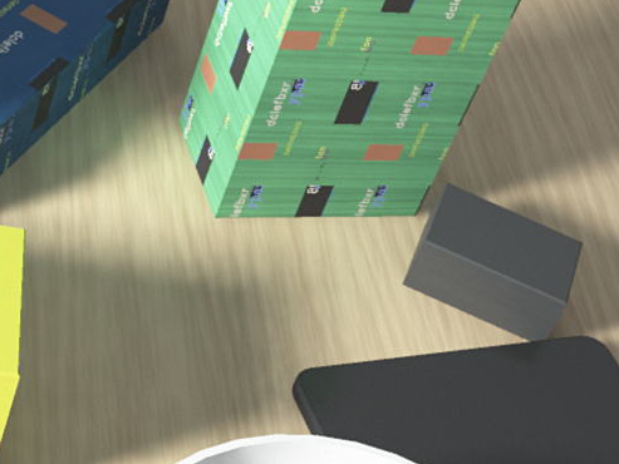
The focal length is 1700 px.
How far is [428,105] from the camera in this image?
0.75 m

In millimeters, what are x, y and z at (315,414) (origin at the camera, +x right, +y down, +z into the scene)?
(3, 74, 685)

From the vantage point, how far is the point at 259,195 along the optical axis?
75.9 cm

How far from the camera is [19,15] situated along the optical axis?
75.9cm

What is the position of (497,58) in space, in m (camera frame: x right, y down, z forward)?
(0.102, -0.094, 0.924)

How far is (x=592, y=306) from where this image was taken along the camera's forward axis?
0.80 meters

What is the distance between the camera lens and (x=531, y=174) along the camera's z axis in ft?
2.81

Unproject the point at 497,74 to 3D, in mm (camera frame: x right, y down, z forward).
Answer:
(101, -85, 912)

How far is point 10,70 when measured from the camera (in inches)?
28.73

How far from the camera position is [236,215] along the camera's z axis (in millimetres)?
764

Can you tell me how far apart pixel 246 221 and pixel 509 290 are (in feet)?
0.40

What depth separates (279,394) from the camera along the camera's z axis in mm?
698

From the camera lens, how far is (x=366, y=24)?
0.70 metres
